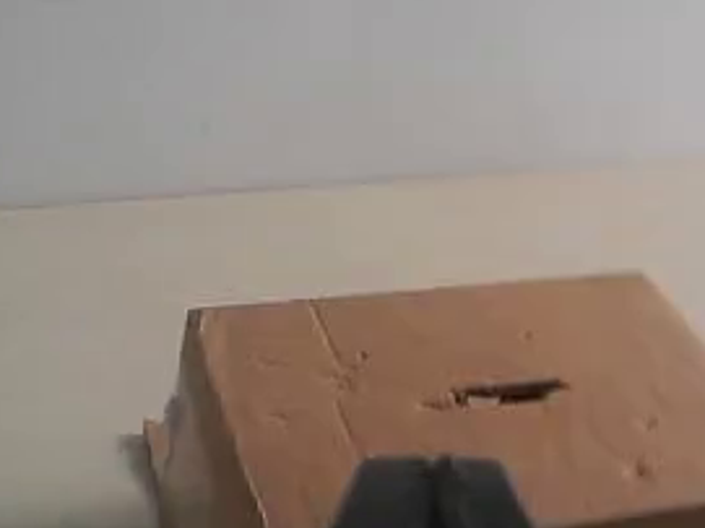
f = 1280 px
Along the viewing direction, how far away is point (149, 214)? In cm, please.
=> 71.5 centimetres
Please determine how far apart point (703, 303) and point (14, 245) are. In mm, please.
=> 371 millimetres
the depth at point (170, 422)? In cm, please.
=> 51.5 centimetres
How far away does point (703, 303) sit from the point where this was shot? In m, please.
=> 0.699 metres
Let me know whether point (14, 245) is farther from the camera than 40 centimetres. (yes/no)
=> yes
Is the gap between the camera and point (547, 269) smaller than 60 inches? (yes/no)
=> yes
